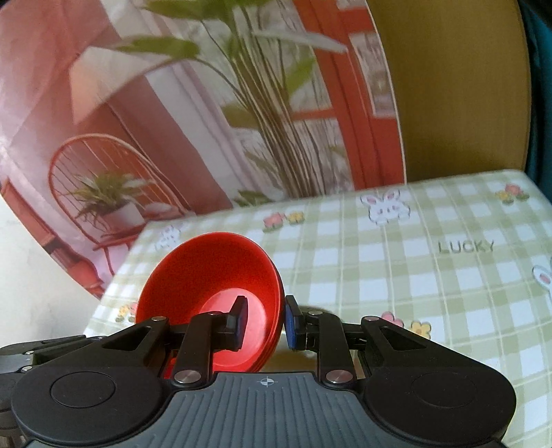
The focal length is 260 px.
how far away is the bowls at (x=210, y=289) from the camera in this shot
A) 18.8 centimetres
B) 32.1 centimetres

A)

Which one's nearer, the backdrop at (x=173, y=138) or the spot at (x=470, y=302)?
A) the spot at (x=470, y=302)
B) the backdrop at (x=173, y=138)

A)

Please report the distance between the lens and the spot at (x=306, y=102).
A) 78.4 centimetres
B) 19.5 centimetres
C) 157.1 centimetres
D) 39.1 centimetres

D)

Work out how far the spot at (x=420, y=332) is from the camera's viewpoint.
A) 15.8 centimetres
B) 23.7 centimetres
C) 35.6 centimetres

B)

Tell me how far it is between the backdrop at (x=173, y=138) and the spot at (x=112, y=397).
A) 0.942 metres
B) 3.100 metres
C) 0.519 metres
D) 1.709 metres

C)

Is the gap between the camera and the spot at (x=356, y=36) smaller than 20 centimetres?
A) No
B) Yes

A)

